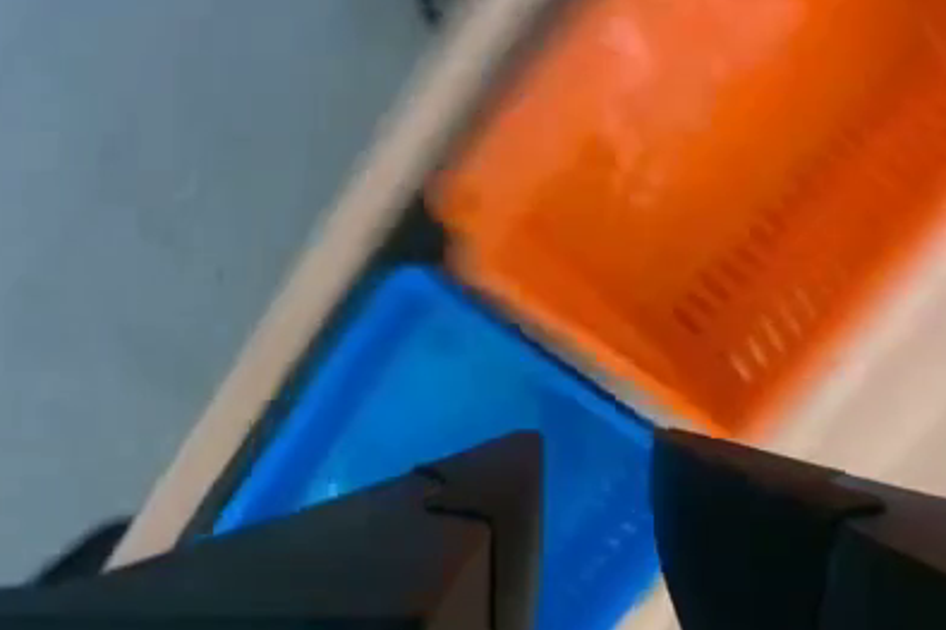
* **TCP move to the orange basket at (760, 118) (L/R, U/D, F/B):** Right by 3 inches, up by 1 inch, forward by 7 inches
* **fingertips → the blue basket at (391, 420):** 7 inches
